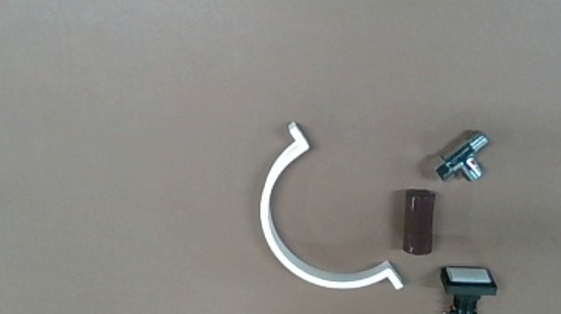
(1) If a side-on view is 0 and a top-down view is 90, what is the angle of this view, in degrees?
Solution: 78 degrees.
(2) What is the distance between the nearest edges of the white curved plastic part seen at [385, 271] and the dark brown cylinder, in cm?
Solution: 2 centimeters.
